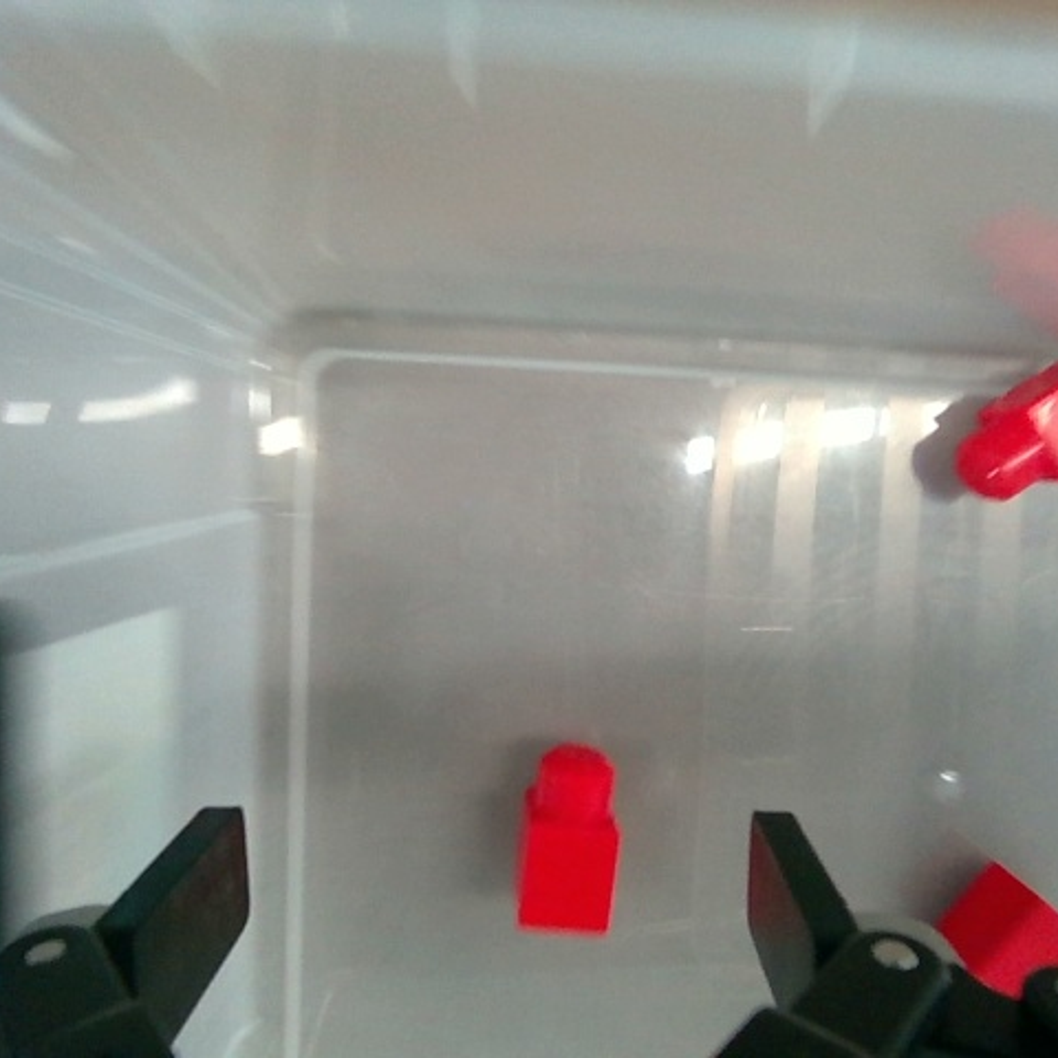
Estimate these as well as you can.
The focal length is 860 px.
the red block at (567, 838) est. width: 3.2 centimetres
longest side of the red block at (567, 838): 6.1 centimetres
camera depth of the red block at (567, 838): 27.3 centimetres
